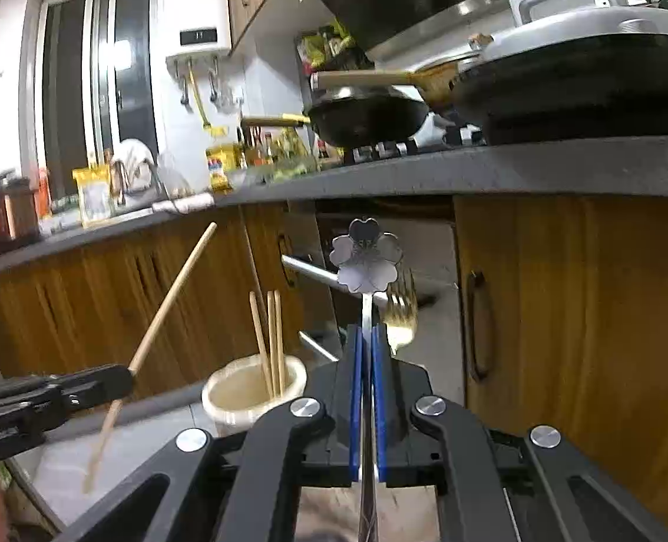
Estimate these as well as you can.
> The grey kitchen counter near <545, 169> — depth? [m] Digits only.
0.26
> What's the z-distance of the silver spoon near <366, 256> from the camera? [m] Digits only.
0.15
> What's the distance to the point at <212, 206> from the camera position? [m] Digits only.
1.25
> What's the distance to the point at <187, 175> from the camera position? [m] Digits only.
1.65
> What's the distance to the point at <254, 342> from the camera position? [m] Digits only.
1.45
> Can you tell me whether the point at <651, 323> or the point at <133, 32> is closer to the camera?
point at <651, 323>
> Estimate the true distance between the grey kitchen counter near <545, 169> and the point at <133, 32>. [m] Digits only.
2.24
